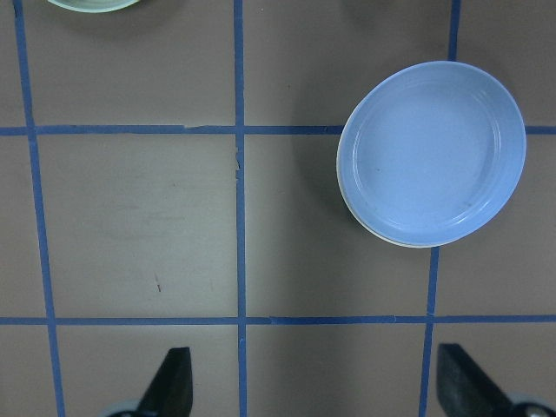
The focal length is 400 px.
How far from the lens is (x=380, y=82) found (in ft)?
1.52

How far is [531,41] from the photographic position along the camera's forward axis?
1.501 feet

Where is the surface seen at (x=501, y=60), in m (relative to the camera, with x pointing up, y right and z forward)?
(0.172, 0.254, 0.461)

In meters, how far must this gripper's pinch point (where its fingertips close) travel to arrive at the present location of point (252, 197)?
0.34

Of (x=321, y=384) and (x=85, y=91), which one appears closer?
(x=85, y=91)

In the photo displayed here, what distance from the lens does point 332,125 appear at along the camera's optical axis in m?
0.47

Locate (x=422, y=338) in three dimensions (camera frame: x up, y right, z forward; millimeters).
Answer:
(-167, 185, 523)

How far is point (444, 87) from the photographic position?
17.64 inches

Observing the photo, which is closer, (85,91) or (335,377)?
(85,91)

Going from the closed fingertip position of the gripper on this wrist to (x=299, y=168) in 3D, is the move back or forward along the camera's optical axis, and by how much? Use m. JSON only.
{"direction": "forward", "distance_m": 0.320}

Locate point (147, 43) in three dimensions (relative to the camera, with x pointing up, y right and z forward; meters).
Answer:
(0.187, -0.149, 0.450)

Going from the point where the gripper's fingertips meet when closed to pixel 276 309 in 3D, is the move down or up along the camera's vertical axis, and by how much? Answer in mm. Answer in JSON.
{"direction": "down", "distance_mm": 69}

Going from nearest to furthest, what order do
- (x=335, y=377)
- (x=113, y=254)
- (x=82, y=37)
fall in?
1. (x=82, y=37)
2. (x=113, y=254)
3. (x=335, y=377)

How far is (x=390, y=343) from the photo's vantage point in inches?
20.64

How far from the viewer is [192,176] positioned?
1.572 ft

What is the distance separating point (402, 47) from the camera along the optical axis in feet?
1.50

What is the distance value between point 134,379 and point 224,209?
25.7 cm

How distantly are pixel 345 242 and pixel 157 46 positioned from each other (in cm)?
31.6

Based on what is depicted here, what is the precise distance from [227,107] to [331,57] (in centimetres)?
13.1

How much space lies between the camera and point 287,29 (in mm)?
451

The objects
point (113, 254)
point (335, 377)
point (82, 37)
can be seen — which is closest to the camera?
point (82, 37)

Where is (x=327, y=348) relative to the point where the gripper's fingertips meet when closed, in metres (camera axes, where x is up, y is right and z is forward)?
(-0.123, 0.048, 0.364)

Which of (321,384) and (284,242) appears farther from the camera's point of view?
(321,384)

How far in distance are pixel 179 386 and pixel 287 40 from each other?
409 millimetres

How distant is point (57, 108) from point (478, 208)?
0.50 m

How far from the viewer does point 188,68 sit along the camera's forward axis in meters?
0.46

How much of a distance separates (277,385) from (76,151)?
0.39 m
